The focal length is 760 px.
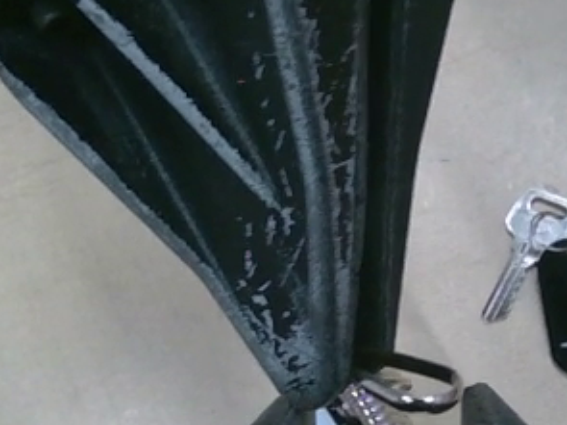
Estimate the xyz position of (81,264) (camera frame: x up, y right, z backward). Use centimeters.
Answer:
(-2.2, -8.0, -31.7)

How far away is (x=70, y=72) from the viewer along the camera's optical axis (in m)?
0.127

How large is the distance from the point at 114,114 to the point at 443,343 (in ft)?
0.541

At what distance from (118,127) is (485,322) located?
0.552 feet

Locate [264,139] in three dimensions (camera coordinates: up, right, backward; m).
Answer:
(0.010, -0.002, -0.108)

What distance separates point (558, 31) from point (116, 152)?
0.226 metres

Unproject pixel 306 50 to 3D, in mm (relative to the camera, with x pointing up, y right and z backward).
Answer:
(19, 3, -95)

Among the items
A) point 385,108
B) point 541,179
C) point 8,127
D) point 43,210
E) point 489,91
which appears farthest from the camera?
point 8,127

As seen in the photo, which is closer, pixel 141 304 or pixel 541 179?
pixel 541 179

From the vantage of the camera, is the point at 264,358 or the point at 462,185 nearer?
the point at 264,358

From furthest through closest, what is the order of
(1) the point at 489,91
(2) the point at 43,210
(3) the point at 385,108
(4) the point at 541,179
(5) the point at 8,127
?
(5) the point at 8,127 > (2) the point at 43,210 > (1) the point at 489,91 > (4) the point at 541,179 > (3) the point at 385,108

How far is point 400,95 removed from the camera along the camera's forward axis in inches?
4.34

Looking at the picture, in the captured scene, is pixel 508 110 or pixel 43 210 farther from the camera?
pixel 43 210

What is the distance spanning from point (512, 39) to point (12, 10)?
0.738 ft

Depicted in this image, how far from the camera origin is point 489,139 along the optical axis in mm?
286

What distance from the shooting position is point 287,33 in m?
0.094

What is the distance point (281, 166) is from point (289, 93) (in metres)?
0.012

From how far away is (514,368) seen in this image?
0.808 ft

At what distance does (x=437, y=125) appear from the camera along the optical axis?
29.6 cm

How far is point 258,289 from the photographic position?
12.0 cm

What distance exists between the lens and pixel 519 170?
0.277 meters

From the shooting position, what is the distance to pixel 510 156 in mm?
281

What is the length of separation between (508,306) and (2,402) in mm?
196
